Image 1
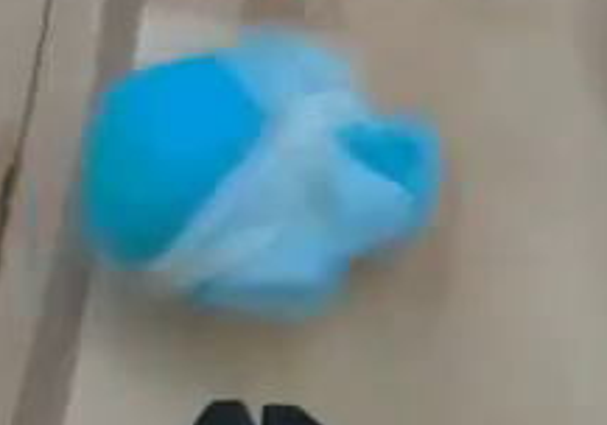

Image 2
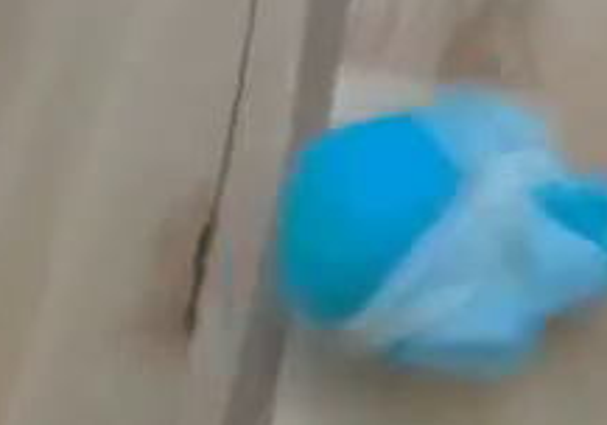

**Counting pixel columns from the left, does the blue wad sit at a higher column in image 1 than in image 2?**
No.

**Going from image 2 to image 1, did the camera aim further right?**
Yes.

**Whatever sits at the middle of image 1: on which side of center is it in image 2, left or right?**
Right.

